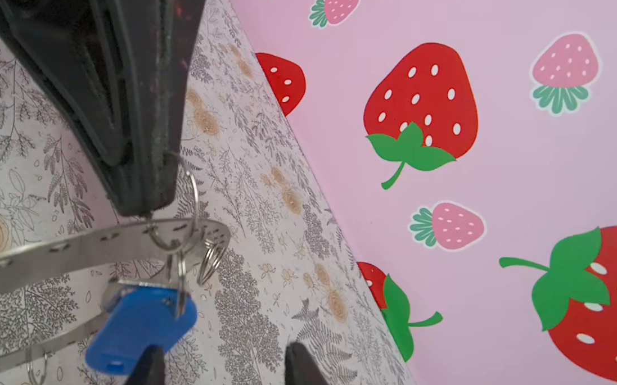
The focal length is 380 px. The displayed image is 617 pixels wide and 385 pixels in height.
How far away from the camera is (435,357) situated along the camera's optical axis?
25.21 inches

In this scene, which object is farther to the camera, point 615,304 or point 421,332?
point 421,332

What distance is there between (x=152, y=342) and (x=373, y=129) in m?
0.61

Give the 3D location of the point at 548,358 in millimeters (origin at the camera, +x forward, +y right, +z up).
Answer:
(581, 289, -191)

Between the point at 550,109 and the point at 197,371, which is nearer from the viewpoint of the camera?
the point at 197,371

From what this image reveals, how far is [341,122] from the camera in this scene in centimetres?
70.2

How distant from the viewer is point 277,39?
76.1cm

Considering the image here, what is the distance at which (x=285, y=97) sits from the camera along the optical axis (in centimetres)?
75.4

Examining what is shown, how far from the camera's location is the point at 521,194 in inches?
23.21

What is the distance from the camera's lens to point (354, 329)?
0.55m

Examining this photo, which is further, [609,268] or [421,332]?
[421,332]

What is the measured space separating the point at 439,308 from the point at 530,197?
19.2 cm

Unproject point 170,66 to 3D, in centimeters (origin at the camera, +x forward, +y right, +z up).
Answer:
(8.9, -3.5, 3.0)

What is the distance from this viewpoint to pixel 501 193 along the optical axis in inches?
23.59

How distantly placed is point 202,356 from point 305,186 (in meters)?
0.35

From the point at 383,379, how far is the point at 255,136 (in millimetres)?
355

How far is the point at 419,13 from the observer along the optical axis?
25.20 inches

